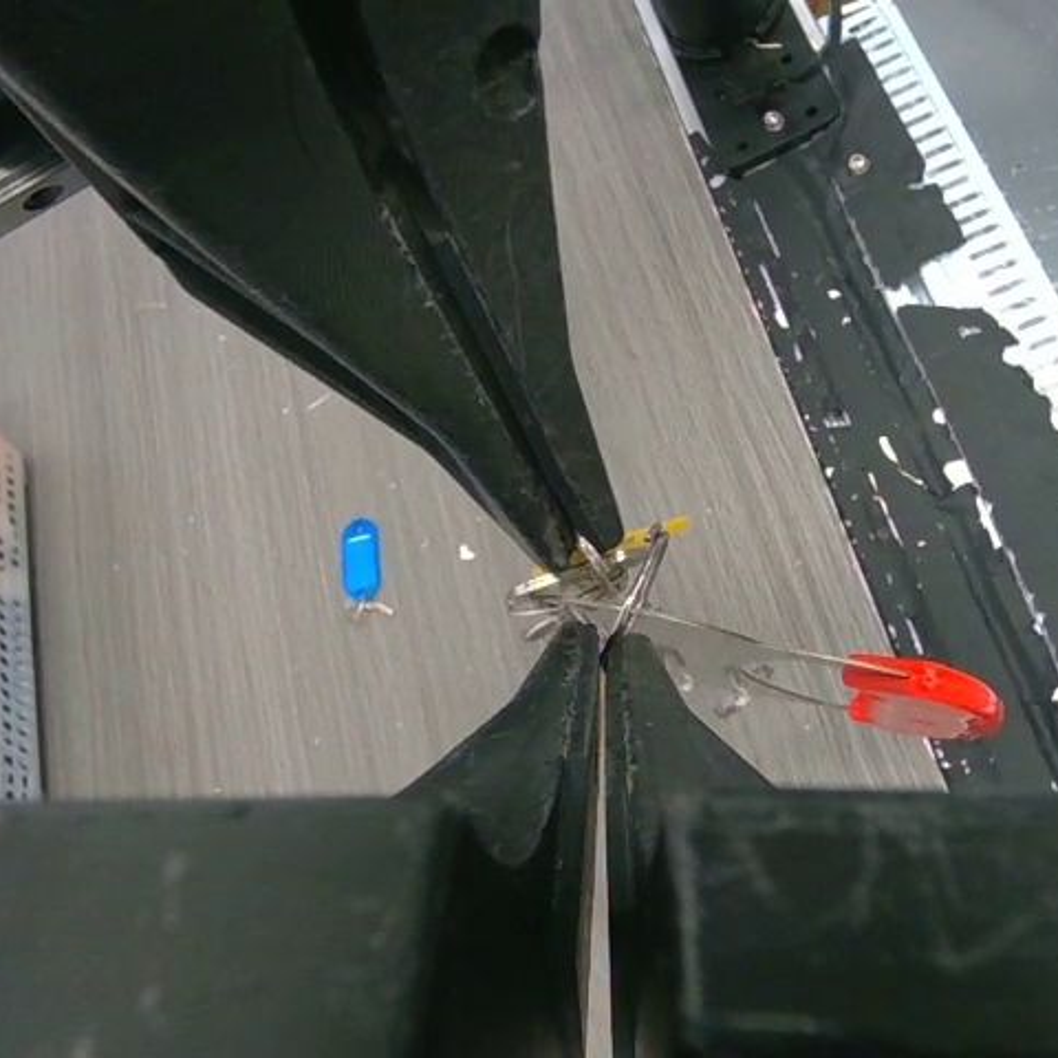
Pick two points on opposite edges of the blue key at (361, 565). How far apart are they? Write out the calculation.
Real size ≈ 4.9 cm
Edge pixels: (361, 519), (361, 602)
Size in the image = 602 - 519 = 83 px
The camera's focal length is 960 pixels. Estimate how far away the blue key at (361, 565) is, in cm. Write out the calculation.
Depth = focal length · real size / size in the image = 960 · 4.9 / 83 = 56.7 cm
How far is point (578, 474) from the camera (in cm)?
13.6
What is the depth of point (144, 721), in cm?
57.0
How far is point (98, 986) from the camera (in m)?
0.031
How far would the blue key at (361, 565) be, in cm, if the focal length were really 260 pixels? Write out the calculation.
Depth = focal length · real size / size in the image = 260 · 4.9 / 83 = 15.3 cm
